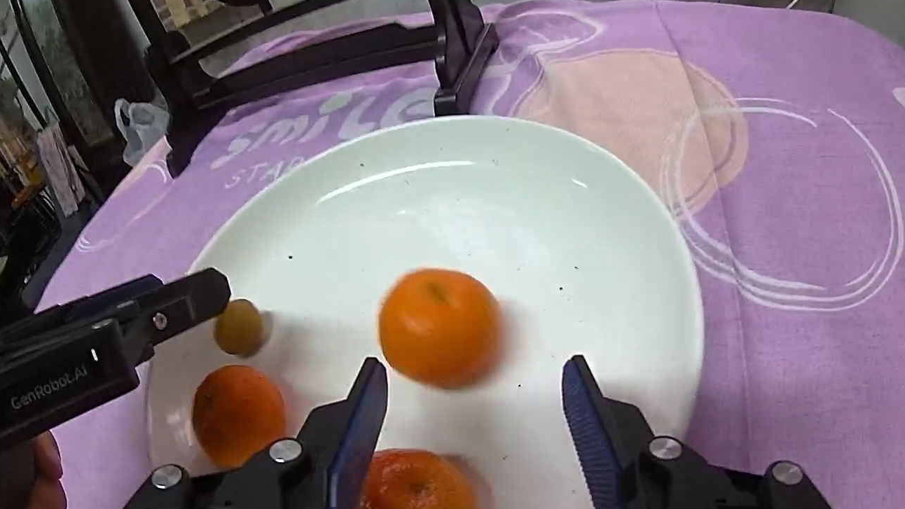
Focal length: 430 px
To grasp the blurred orange, what opening width is needed?
1.9 in.
For this photo, is the blurred orange or the plate closer to the camera?
The blurred orange.
Can you tell how far the small fruit is from the camera?
7.3 in.
